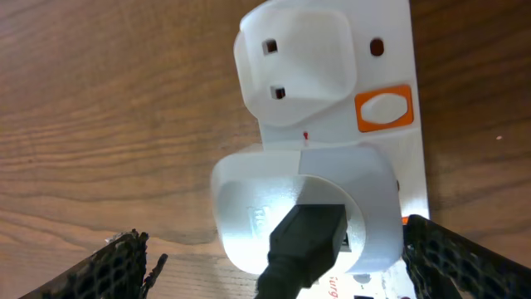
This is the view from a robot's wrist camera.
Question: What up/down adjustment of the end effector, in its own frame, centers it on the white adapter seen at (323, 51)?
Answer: 2.5 inches up.

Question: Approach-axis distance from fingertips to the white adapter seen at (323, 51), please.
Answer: 1.5 inches.

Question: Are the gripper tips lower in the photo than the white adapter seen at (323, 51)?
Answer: Yes.

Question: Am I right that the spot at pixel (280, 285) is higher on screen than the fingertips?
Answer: No.

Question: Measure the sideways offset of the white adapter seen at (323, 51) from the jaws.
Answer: 0.9 inches right.

